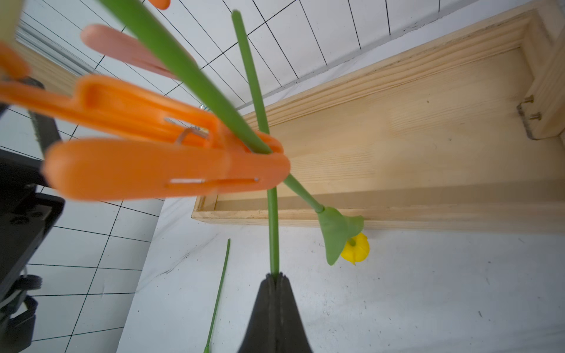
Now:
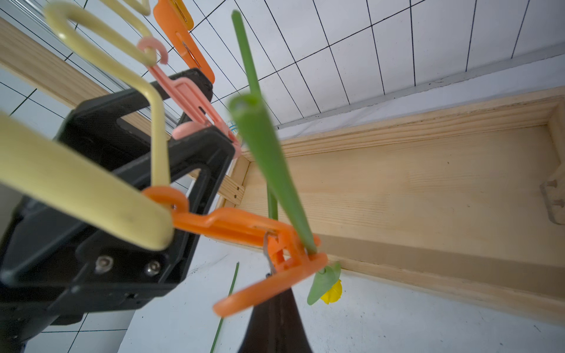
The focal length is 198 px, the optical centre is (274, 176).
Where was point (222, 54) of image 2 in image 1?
[185, 22]
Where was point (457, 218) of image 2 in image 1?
[440, 152]
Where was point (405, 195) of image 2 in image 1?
[388, 141]
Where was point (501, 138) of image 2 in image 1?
[478, 68]
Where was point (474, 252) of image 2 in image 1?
[459, 181]
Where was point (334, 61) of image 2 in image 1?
[305, 16]
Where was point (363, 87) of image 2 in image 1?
[338, 42]
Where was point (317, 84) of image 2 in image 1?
[291, 45]
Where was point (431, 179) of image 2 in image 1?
[412, 120]
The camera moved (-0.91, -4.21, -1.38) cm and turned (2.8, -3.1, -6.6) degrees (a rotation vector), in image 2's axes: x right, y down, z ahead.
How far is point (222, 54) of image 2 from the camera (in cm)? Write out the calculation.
Match in image 1: (185, 22)
Lens distortion: small, but non-square pixels can throw off triangulation
Depth ~ 47.2 cm
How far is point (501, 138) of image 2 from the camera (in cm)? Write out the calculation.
Match in image 1: (478, 68)
Lens distortion: small, but non-square pixels can throw off triangulation
Depth ~ 27.4 cm
